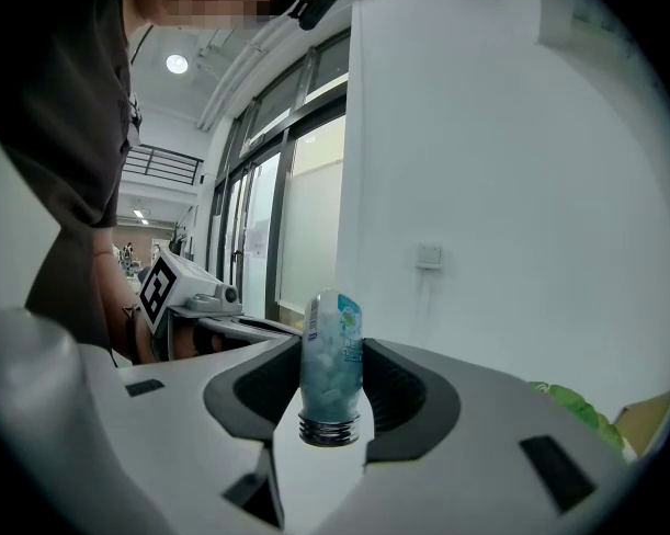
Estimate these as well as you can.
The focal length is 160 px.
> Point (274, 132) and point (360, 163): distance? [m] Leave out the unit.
1.625
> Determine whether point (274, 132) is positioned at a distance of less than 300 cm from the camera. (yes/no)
Yes.
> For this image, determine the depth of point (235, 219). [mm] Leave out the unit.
2009
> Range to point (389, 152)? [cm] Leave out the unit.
58.3
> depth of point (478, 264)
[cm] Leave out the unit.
42.6
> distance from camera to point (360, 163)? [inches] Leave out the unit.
25.4
